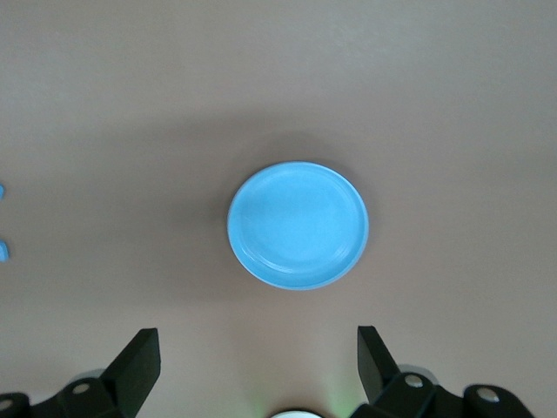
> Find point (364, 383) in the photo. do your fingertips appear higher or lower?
In the photo, the fingertips appear higher than point (364, 383).
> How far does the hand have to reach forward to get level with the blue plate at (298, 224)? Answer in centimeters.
33.5 centimeters from the fingertips.
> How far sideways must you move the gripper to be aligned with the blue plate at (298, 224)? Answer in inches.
1.6 inches to the right, approximately.
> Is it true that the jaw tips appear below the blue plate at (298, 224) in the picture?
Yes.
